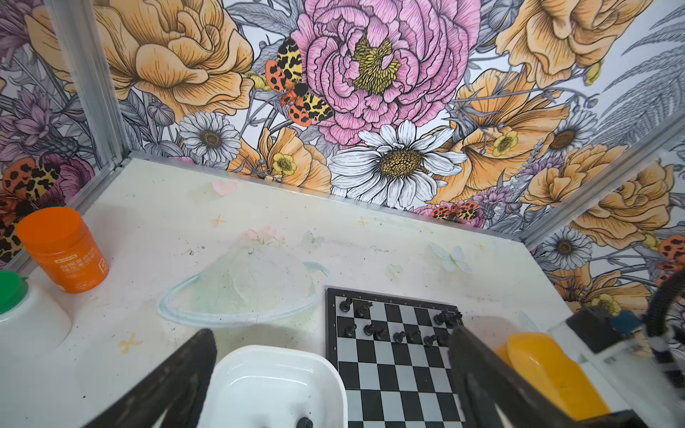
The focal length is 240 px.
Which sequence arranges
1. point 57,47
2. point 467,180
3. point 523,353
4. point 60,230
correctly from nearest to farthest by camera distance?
point 60,230, point 57,47, point 523,353, point 467,180

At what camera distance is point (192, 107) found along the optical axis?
50.0 cm

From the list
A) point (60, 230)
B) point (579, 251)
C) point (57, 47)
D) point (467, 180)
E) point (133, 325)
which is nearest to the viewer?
point (60, 230)

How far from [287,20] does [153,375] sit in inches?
19.07

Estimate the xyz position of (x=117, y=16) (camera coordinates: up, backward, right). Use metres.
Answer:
(0.292, -0.397, -0.357)

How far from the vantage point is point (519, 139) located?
0.585 meters

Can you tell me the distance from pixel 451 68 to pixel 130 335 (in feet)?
2.189

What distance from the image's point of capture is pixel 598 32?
44.6cm

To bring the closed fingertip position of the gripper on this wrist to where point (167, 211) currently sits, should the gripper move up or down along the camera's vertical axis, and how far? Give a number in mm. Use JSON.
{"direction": "up", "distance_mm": 41}

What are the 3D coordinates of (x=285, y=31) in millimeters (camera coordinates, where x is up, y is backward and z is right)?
(285, -422, -85)

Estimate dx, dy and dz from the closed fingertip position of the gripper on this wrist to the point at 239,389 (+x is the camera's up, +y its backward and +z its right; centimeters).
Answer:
(-17.2, -21.8, -12.2)

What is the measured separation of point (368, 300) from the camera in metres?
0.448

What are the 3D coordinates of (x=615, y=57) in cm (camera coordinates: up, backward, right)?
(27.3, -47.5, 55.7)

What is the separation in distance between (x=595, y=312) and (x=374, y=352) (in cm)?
27.3

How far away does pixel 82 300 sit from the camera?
12.87 inches

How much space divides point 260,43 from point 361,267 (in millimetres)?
447

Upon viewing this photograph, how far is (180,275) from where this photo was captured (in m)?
0.388

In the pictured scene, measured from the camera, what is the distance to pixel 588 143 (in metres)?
0.604

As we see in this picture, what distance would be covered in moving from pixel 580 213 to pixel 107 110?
3.990 ft

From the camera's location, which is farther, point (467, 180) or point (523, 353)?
point (467, 180)

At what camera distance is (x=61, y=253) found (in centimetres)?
28.0

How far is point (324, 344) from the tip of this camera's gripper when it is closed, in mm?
333

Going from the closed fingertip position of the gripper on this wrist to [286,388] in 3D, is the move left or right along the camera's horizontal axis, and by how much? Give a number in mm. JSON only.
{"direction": "left", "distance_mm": 64}

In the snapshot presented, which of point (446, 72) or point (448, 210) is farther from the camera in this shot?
point (448, 210)

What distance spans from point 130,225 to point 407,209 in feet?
2.142

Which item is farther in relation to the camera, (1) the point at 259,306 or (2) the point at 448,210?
(2) the point at 448,210

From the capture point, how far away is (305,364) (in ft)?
1.032
